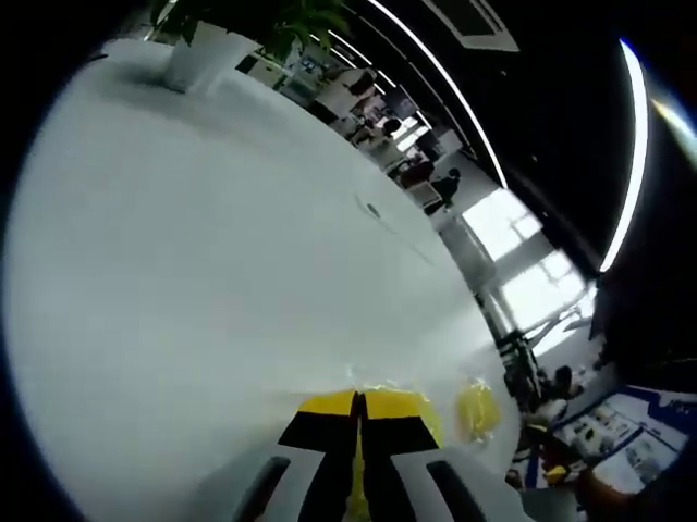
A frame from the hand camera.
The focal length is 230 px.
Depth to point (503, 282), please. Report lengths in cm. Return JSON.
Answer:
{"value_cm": 422.3}
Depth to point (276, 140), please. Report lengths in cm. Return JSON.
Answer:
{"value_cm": 31.5}
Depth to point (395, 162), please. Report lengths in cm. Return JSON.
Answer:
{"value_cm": 255.4}
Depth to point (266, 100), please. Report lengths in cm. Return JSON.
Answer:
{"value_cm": 42.0}
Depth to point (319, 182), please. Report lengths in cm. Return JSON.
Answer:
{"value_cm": 34.5}
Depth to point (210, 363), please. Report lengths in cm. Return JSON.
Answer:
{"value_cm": 10.0}
